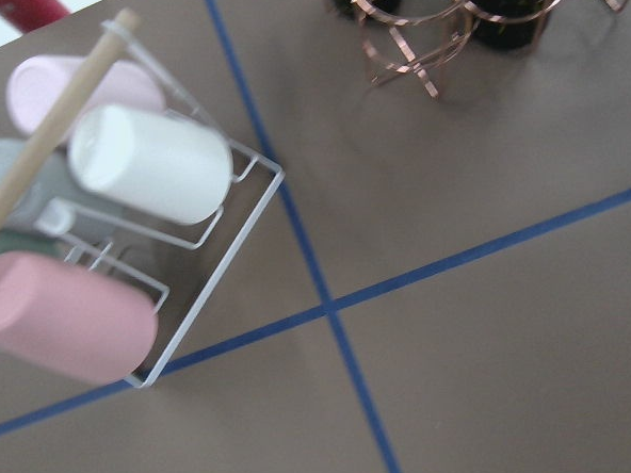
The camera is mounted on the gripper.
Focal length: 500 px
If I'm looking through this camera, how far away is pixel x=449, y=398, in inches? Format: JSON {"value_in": 14}
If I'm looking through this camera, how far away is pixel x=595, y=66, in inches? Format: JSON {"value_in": 17}
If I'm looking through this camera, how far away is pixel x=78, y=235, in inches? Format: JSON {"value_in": 14}
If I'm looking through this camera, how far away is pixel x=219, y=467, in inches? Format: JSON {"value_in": 14}
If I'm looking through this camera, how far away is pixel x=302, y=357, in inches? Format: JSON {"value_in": 15}
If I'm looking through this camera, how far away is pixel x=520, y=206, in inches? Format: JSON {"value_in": 16}
